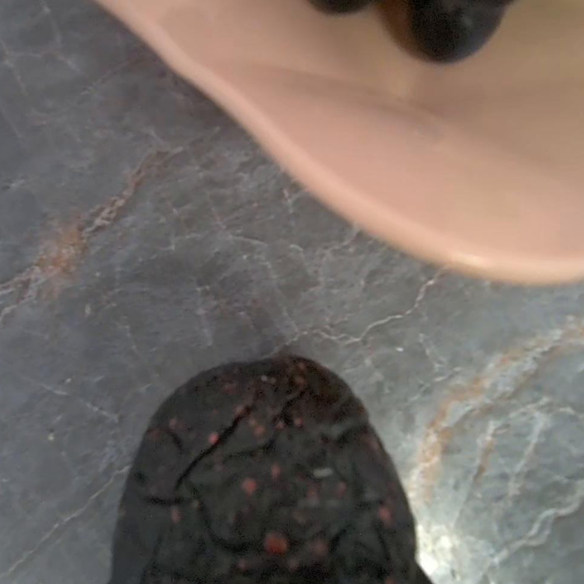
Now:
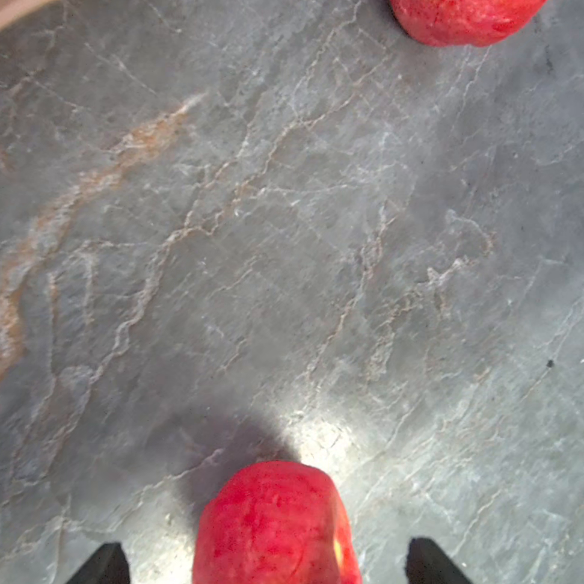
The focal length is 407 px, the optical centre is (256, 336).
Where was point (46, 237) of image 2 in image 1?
[503, 379]
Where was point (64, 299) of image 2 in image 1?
[495, 456]
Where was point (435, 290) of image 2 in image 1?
out of view
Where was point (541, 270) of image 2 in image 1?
out of view
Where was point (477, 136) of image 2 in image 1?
out of view
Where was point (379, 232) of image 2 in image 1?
out of view
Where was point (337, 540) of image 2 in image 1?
out of view
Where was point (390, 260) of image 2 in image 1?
out of view
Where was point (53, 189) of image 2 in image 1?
[532, 326]
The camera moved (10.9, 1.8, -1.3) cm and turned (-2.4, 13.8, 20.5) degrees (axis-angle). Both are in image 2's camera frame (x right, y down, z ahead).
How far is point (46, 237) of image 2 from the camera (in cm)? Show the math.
Match in image 1: (503, 379)
Lens distortion: small, but non-square pixels can throw off triangulation
Depth by eye ≈ 13.6 cm
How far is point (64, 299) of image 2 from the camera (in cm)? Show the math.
Match in image 1: (495, 456)
Lens distortion: small, but non-square pixels can throw off triangulation
Depth by eye ≈ 13.8 cm
